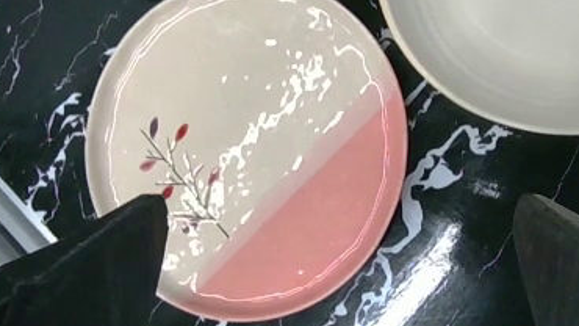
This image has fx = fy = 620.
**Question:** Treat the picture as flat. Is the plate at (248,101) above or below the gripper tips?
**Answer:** Above.

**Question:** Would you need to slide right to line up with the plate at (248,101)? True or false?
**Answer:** False.

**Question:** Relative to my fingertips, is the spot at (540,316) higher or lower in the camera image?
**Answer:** Lower.

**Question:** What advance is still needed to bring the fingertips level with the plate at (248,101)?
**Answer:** 0.176 m.

